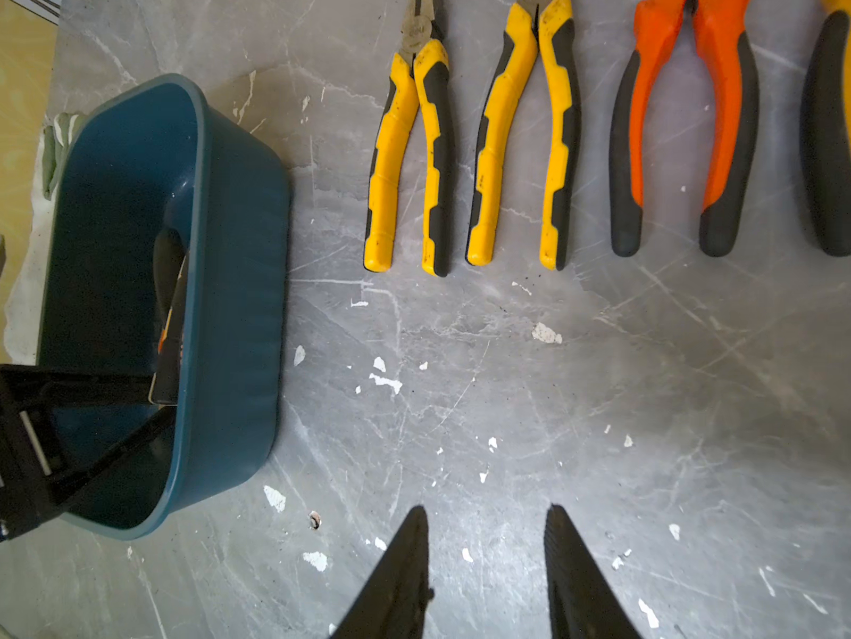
Move the end effector until it points at the pliers at (x=625, y=134) — how far in each direction, sideways and vertical in mm? Format: JSON Use signs: + is right and down. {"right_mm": 62, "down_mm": -86}
teleop check: sideways distance from claw to the dark teal storage box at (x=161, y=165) in mm? Format: JSON Positive means right. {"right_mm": -249}
Along the approach axis only, how far from the fingertips to the pliers at (x=625, y=134) in mm? Format: JSON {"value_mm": 111}
